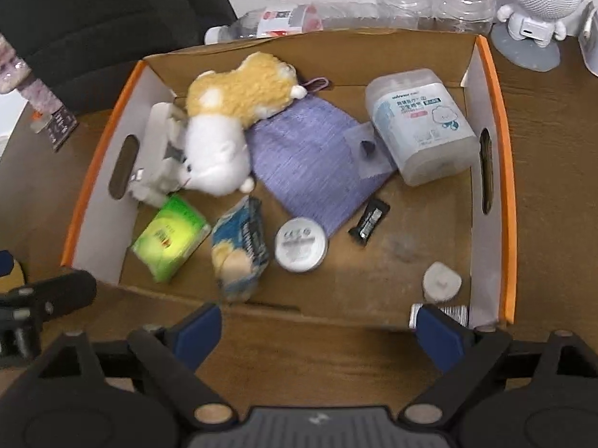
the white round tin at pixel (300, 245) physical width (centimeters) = 4
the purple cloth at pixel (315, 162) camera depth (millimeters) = 284
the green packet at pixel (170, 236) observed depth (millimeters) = 279
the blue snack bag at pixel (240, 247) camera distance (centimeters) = 25
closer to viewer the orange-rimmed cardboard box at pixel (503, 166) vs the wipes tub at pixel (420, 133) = orange-rimmed cardboard box
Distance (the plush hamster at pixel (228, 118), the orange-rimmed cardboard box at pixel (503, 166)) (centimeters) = 21
